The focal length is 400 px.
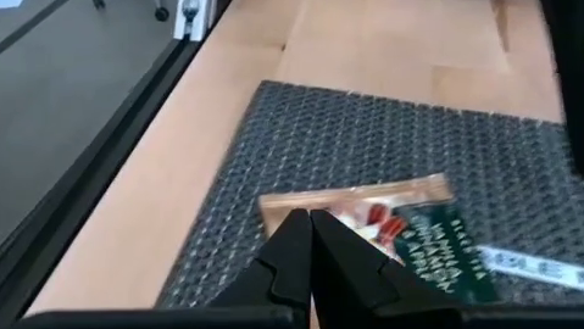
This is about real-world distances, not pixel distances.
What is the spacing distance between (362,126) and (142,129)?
0.107 metres

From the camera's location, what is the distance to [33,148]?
3.731ft

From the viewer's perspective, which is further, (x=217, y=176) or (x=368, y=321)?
(x=217, y=176)

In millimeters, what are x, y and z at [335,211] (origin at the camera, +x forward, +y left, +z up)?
(155, -17, -18)

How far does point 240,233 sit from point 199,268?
0.067ft

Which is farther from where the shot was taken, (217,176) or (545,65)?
(545,65)

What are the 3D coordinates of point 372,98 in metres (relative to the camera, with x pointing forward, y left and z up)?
(0.208, -0.042, 0.035)

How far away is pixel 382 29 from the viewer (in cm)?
25.8

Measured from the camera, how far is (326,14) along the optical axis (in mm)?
271

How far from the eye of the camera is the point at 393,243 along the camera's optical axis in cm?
14.7

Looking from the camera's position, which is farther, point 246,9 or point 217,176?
point 246,9

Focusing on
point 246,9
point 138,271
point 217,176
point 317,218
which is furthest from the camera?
point 246,9

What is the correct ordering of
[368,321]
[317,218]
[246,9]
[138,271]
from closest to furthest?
[368,321] → [317,218] → [138,271] → [246,9]

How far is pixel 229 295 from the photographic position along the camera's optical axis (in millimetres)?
61

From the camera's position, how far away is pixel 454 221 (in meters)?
0.155

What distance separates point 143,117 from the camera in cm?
19.5

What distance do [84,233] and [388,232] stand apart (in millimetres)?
117

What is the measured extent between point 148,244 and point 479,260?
122 mm

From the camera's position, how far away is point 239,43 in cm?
24.4

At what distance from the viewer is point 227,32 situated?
9.88 inches

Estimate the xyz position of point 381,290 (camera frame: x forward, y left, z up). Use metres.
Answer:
(0.063, -0.014, -0.020)

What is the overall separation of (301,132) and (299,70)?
54 millimetres

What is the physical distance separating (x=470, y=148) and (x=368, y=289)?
0.142 meters
